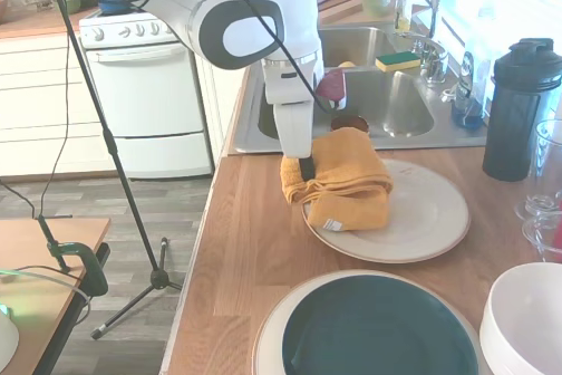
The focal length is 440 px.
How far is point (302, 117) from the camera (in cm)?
57.0
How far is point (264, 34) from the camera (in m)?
0.54
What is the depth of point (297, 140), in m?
0.58
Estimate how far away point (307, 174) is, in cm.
71.4
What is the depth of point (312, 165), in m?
0.70
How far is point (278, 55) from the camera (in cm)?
58.5
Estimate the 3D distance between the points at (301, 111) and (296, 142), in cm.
4.3
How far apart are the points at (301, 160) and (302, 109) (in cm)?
14.3
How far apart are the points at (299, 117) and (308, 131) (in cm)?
2.2
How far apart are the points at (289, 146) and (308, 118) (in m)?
0.05
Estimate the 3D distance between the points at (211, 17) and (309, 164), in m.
0.29
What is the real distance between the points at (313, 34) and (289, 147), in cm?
15.7
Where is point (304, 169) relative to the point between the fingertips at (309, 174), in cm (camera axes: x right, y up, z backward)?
-1.0, 1.0, 2.0
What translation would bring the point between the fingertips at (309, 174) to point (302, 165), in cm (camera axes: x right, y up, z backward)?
-1.4, 1.6, 2.4
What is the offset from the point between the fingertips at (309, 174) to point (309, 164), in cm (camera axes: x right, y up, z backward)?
-0.4, 1.8, 2.8
